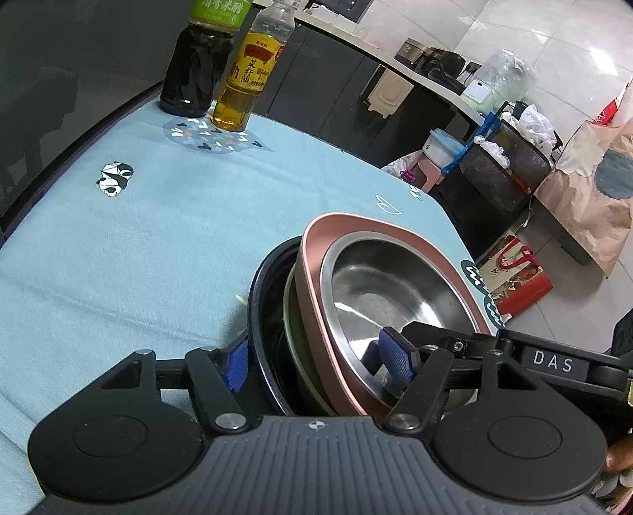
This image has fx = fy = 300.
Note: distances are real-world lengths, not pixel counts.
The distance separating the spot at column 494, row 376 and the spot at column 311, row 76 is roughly 1.744 meters.
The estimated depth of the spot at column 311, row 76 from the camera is 1.428 meters.
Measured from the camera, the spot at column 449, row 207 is 1.177 meters away.
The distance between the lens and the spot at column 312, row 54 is 1.332 meters.
